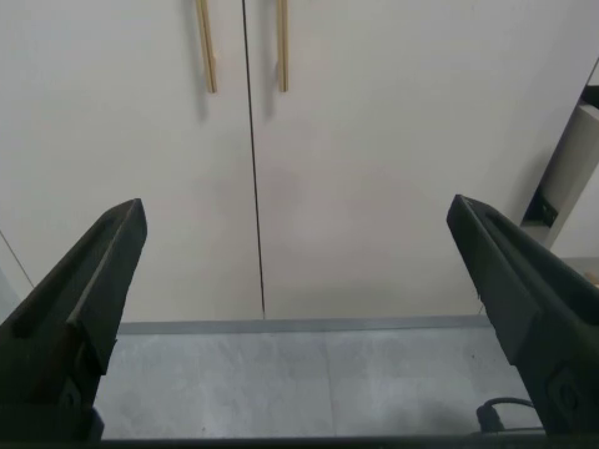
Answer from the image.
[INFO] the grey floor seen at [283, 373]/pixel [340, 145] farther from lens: the grey floor seen at [283, 373]
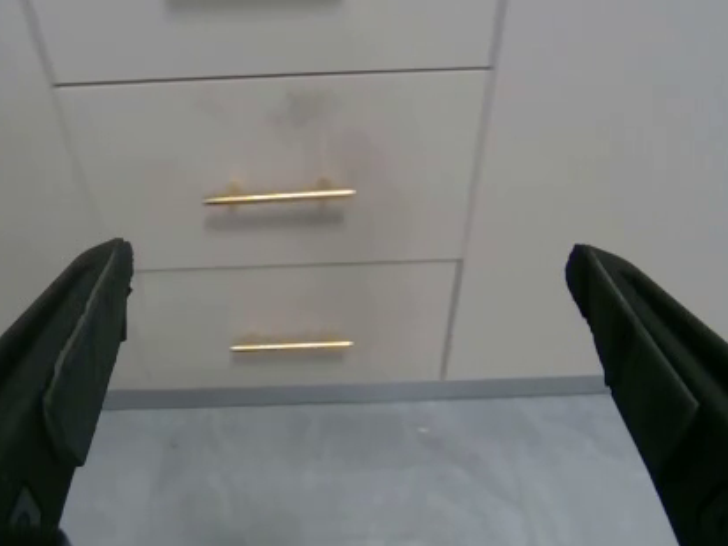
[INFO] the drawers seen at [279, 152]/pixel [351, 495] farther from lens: pixel [351, 495]
